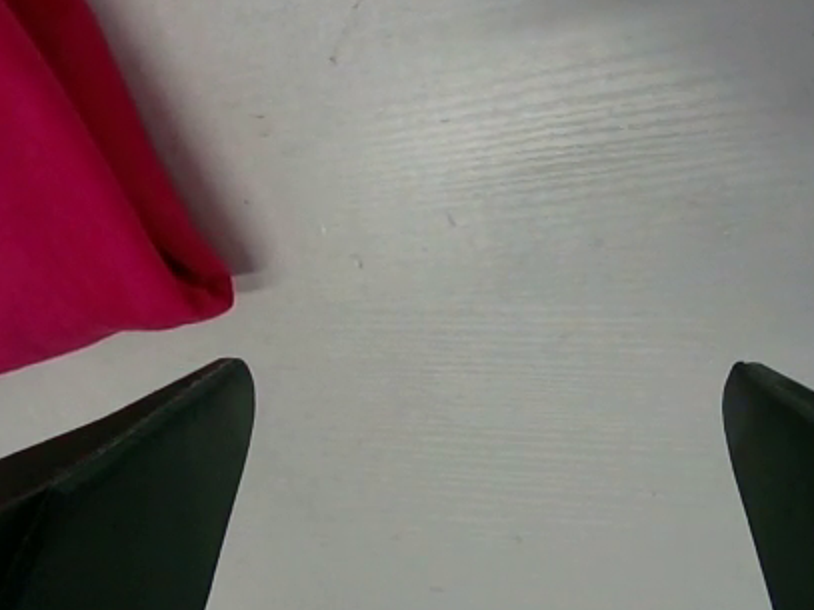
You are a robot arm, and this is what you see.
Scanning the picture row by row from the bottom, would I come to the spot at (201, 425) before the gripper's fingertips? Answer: Yes
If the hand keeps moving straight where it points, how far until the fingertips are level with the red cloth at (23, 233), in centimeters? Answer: 9.2 centimeters
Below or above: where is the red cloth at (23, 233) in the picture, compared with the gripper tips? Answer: Above
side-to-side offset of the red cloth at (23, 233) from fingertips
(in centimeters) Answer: Left 15.0 centimeters
